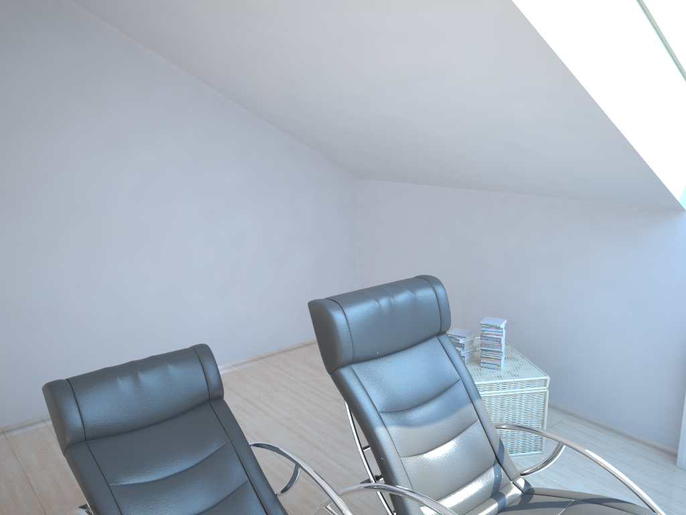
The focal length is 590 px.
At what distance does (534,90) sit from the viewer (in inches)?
106

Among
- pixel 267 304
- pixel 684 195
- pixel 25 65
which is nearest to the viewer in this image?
pixel 684 195

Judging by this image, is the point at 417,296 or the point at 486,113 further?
the point at 486,113

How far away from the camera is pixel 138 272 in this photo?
4397 millimetres

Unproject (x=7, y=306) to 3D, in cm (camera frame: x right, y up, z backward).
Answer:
(-219, -32, -388)

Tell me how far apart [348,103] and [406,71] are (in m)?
0.81

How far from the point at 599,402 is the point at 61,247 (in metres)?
3.78

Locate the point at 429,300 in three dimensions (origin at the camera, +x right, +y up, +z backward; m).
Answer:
(0.42, -0.21, -2.87)

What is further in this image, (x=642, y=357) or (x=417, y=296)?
(x=642, y=357)

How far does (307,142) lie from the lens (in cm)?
502

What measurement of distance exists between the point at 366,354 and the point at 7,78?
286 cm

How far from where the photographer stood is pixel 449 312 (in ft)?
9.61

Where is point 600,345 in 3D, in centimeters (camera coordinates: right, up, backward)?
(170, -58, -393)

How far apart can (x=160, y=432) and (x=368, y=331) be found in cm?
102

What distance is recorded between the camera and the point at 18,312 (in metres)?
3.93

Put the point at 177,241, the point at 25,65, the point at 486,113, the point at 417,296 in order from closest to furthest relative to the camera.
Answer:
the point at 417,296, the point at 486,113, the point at 25,65, the point at 177,241

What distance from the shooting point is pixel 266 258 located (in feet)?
16.7

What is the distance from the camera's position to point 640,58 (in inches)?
109

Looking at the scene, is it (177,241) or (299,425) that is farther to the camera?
(177,241)

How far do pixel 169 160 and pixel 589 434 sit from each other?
3502 millimetres

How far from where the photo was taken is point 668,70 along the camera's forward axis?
2981 millimetres

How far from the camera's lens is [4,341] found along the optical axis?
12.8 feet

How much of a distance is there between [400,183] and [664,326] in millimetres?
2382
